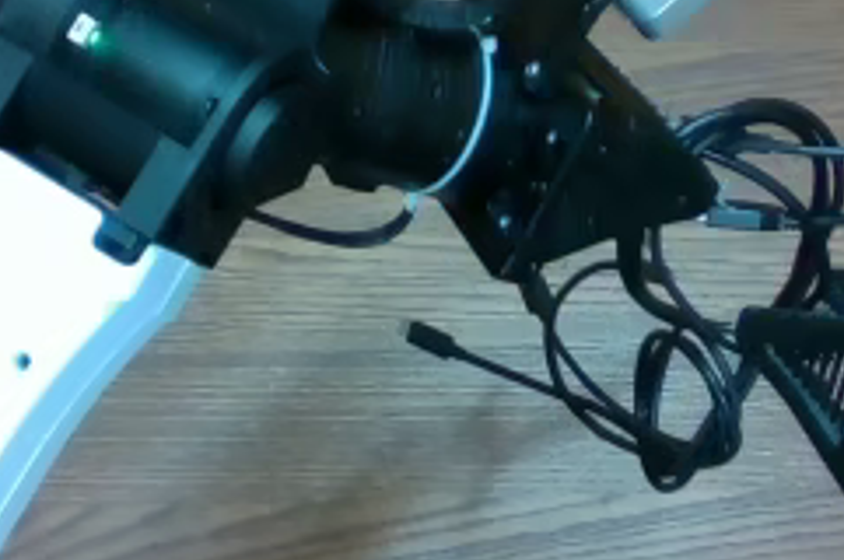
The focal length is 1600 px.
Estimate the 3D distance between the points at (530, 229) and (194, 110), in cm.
14.2
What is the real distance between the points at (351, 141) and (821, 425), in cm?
21.1
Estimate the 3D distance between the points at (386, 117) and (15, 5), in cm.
12.4
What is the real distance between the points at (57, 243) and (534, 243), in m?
0.164
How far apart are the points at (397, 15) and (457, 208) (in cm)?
6.9
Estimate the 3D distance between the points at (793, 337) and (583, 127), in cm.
14.7
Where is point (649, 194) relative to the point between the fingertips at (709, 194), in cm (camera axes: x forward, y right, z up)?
-0.8, -2.3, 0.0
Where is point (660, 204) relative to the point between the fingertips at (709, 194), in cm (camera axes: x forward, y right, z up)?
-1.5, -2.0, -0.4
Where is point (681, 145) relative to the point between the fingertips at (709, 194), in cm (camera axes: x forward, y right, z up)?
-2.8, -1.5, 1.5
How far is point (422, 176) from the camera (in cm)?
49.7
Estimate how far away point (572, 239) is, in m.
0.537
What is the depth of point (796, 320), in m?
0.576
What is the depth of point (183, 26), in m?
0.391
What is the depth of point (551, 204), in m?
0.486
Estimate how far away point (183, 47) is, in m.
0.388
